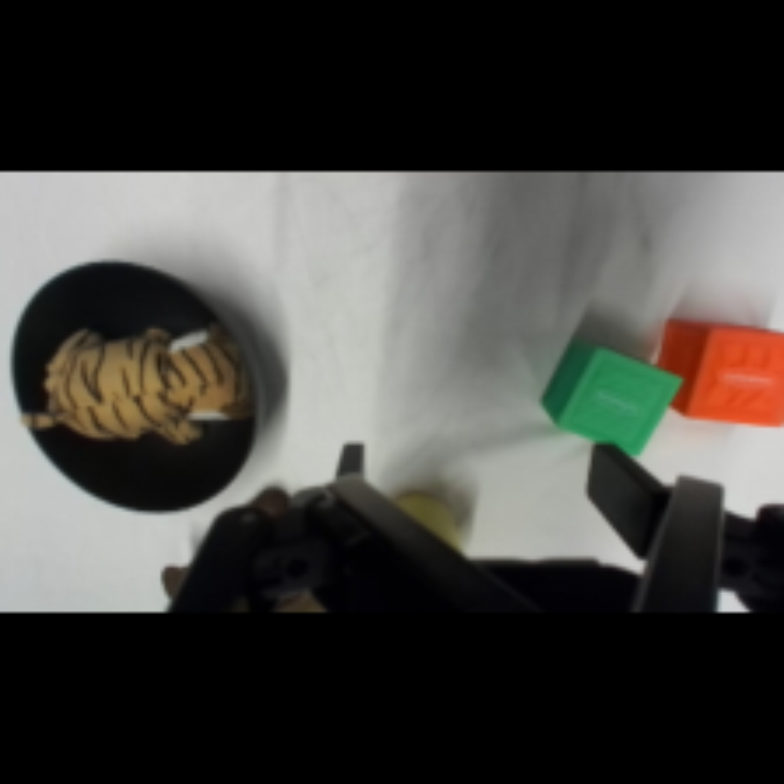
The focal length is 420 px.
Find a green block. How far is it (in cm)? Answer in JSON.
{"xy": [607, 397], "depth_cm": 26.4}
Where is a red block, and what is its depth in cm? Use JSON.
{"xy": [726, 372], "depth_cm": 25.6}
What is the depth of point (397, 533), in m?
0.09
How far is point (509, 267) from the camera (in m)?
0.30
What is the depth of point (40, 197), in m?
0.33
